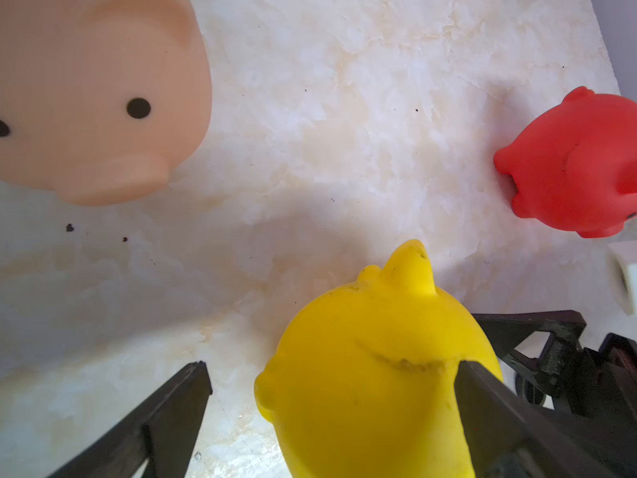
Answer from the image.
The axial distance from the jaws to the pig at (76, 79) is 2.6 cm.
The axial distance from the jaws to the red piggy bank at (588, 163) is 15.3 cm.
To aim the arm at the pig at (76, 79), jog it 7.4 cm left and 8.8 cm up.
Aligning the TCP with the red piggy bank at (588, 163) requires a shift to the right.
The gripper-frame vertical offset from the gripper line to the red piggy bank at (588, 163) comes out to 3.3 cm up.
